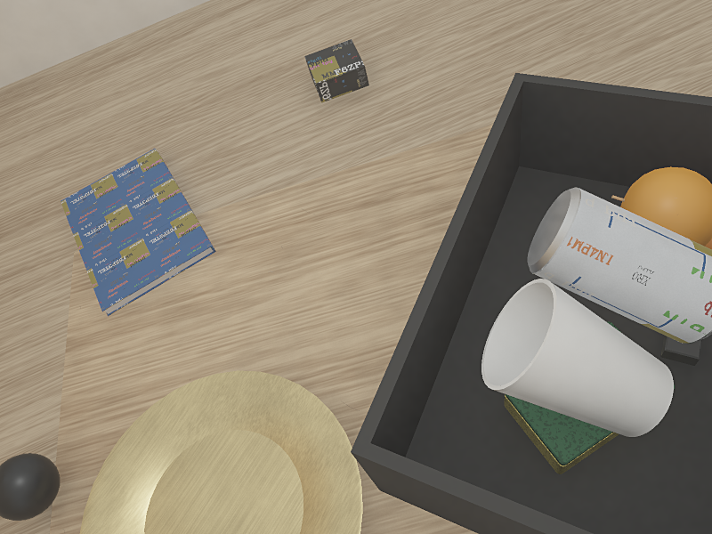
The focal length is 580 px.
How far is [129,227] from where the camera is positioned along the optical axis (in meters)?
0.691

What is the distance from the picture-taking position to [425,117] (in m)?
0.709

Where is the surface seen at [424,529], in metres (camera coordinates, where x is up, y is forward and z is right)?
(-0.209, 0.461, 0.054)

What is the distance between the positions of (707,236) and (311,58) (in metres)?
0.521

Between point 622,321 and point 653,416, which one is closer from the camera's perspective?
point 653,416

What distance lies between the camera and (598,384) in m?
0.376

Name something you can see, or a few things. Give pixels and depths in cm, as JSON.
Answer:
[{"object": "book", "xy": [134, 230], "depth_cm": 68.6}, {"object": "ball", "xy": [27, 486], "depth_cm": 49.6}, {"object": "can", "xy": [626, 264], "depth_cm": 37.0}, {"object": "box", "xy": [336, 70], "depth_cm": 74.0}]

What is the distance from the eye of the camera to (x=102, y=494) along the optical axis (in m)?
0.514

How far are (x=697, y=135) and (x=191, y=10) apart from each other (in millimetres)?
782

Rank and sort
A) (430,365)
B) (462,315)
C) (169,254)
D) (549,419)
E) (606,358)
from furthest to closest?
1. (169,254)
2. (462,315)
3. (430,365)
4. (549,419)
5. (606,358)

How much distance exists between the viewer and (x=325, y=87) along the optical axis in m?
0.743

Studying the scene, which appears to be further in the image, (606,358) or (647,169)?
(647,169)

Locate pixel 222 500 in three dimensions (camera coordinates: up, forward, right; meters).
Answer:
(-0.203, 0.501, -0.115)

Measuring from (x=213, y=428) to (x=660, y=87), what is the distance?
2.002 ft

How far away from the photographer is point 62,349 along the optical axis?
629 mm

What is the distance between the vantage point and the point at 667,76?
66.7cm

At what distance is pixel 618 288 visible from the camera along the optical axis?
37.7 centimetres

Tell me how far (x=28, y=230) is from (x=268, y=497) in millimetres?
490
